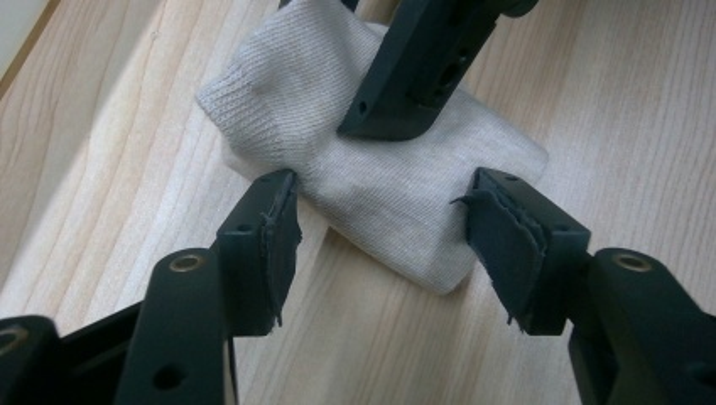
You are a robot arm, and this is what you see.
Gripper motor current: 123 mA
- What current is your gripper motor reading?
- My gripper motor current reads 123 mA.
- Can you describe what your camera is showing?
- Black gripper fingers surround a pale, folded knit item on a light wood-grain surface.
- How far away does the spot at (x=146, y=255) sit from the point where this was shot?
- 123 mm
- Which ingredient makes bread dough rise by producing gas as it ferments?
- Yeast
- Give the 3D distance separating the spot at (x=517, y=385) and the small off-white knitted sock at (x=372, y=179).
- 74 mm
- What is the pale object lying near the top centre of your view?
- A light-coloured knitted sock
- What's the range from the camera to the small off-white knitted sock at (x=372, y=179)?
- 93 mm
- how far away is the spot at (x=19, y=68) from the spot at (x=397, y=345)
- 178 mm
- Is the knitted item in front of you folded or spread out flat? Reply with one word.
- Folded
